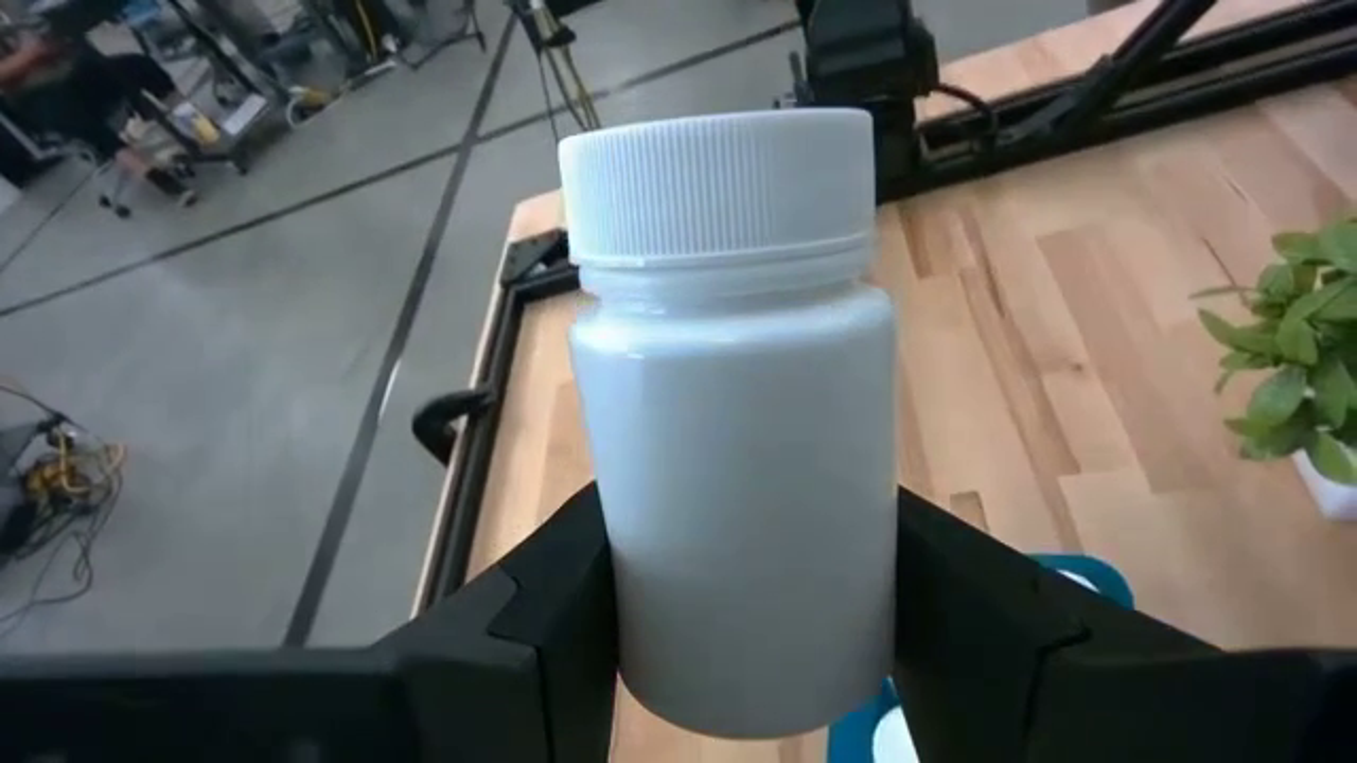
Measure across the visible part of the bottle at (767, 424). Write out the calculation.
Real size ~ 3.5 cm
Edge pixels: (587, 437), (894, 415)
Apparent size = sqrt((894 - 587)**2 + (437 - 415)**2) = 308 px
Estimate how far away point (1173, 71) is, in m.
0.542
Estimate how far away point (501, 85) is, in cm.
347.8
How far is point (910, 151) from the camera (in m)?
0.560
